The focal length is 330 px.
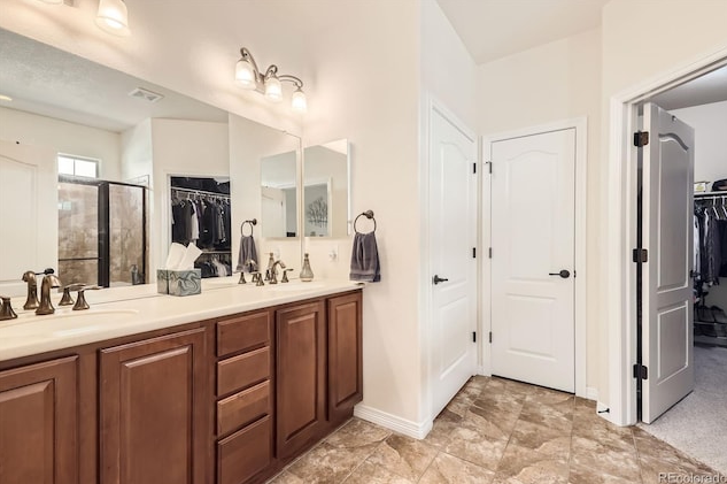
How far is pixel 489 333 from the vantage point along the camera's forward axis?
2.98 m

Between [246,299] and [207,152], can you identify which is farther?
[207,152]

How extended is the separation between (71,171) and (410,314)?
1.88 m

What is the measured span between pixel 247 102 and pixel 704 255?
4.66 metres

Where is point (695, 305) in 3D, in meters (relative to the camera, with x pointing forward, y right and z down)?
(3.77, 3.79, 0.72)

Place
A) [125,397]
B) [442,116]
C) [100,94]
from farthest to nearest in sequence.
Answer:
[442,116]
[100,94]
[125,397]

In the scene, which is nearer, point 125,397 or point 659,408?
point 125,397

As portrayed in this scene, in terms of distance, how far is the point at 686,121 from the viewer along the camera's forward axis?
3880mm

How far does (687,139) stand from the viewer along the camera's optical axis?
2437mm

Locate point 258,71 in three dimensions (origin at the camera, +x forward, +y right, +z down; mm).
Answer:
(2276, -712, -1159)

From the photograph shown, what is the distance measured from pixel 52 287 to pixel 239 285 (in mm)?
955

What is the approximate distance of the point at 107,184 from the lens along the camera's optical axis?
1594 mm

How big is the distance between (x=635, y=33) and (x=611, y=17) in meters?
0.27

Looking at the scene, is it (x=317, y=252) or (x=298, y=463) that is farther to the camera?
(x=317, y=252)

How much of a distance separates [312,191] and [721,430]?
3.09 m

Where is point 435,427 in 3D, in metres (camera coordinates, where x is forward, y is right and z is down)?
(2.18, 0.48, 1.22)

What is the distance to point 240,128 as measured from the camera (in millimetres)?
2196

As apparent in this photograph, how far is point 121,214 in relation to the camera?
1656mm

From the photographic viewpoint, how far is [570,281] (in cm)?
262

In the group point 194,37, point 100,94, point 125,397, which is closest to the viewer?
point 125,397

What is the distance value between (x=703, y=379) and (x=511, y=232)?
2021 mm

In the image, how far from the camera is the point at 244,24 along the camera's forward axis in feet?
7.15

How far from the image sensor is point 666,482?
1.63 m
